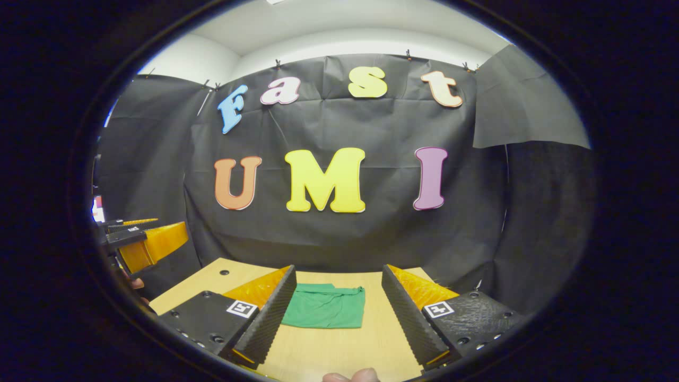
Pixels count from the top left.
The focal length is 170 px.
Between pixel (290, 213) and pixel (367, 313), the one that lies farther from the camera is pixel (290, 213).
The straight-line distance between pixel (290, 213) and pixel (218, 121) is 0.871 m.
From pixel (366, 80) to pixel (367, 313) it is 1.177 m.
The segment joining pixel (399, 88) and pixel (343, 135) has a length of 0.448 m.
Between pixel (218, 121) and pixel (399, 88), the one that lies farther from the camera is pixel (218, 121).
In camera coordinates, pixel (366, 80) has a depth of 0.682 m.
